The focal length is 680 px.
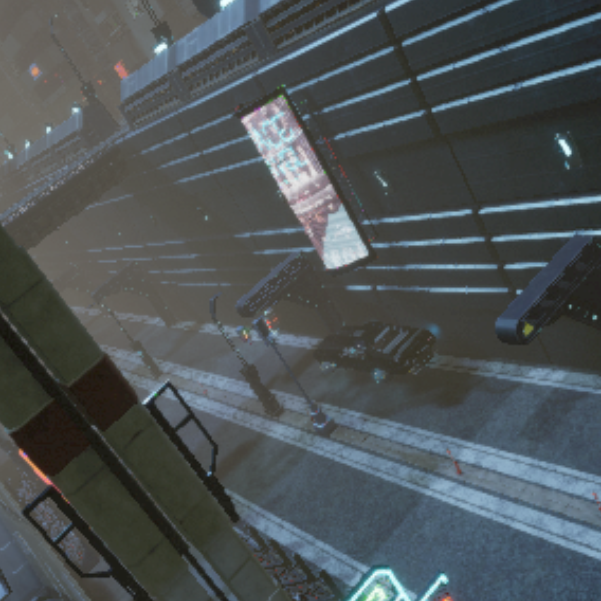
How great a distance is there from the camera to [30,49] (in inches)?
2243

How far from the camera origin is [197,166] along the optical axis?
29037mm

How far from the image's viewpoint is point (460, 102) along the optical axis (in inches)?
711

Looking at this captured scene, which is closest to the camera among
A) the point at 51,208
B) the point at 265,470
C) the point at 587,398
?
the point at 587,398

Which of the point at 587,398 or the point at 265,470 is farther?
the point at 265,470

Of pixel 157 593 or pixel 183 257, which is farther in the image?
pixel 183 257

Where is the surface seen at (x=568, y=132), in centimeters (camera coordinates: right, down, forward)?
(601, -382, 1684)

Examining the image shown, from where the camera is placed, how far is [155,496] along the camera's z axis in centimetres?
1291

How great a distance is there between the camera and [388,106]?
1968cm

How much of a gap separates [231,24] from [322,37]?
429cm

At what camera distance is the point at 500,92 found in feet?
56.1

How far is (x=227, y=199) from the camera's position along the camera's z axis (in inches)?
1166

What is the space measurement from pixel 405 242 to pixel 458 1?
8.40m

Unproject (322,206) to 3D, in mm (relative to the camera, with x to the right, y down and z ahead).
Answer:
(643, -3369, 25179)

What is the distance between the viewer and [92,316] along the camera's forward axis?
184ft

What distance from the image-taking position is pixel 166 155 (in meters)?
30.4

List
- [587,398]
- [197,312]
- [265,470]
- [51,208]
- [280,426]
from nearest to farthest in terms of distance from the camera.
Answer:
1. [587,398]
2. [265,470]
3. [280,426]
4. [51,208]
5. [197,312]

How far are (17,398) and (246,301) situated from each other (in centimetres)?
1539

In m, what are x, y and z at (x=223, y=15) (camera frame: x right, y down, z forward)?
(-2.76, -9.60, 23.31)

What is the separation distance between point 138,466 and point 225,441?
16.0 meters

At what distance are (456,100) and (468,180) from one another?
8.15ft

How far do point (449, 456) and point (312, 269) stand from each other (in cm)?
1050

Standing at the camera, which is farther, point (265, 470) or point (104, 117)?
point (104, 117)
